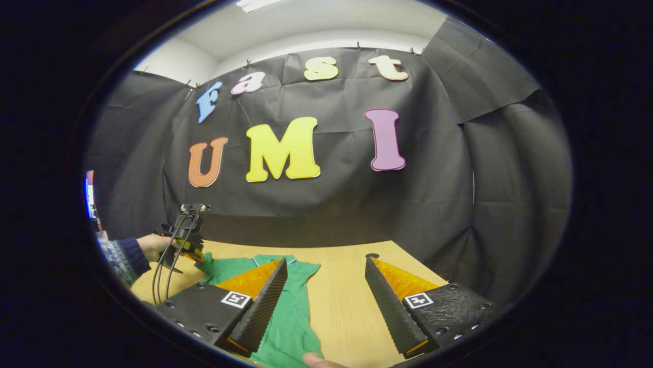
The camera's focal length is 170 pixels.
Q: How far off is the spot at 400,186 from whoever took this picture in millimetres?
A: 653 mm.
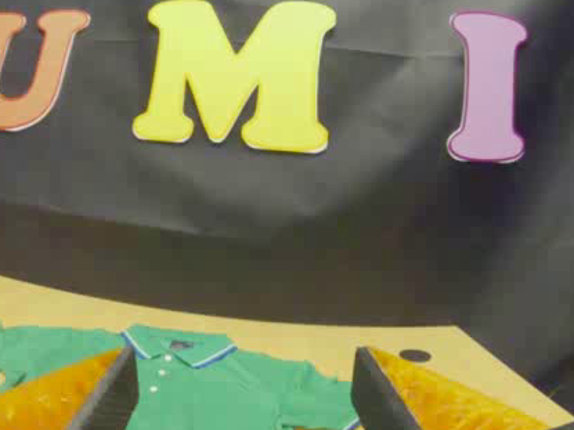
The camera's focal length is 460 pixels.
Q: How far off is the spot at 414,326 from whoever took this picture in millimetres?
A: 816 mm.
